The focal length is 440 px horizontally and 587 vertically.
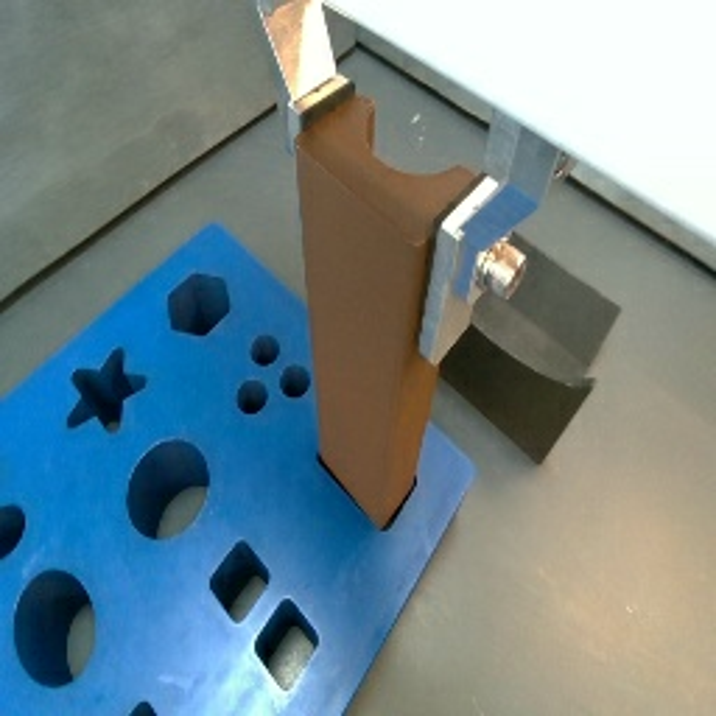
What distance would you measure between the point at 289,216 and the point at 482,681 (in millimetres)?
308

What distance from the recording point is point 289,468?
0.769ft

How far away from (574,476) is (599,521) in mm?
25

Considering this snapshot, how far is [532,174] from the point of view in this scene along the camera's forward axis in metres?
0.091

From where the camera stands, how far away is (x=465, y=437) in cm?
30.3

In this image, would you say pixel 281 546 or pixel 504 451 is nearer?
pixel 281 546

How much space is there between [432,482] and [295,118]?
15.7cm

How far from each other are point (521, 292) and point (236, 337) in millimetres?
219

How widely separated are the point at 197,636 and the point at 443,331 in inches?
6.10

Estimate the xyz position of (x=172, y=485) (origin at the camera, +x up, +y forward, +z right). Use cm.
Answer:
(-5.7, 26.6, -10.8)

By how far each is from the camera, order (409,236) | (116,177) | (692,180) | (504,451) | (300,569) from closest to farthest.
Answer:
(692,180) < (409,236) < (300,569) < (504,451) < (116,177)

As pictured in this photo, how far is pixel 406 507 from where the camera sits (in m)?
0.227

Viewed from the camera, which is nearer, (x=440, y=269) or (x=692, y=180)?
(x=692, y=180)

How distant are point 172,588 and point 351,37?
48.9 centimetres

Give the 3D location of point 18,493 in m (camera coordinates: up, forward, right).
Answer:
(-0.051, 0.224, -0.171)

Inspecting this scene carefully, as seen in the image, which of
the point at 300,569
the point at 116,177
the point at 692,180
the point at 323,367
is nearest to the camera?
the point at 692,180

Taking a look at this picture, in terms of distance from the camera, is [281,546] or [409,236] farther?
[281,546]

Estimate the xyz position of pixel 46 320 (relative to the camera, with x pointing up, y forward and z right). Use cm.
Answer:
(2.4, 33.7, -23.6)

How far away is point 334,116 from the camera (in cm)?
13.8

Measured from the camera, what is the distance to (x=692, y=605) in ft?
0.850

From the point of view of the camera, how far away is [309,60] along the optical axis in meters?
0.131

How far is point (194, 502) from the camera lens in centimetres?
27.1

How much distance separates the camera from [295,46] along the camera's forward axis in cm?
12.6
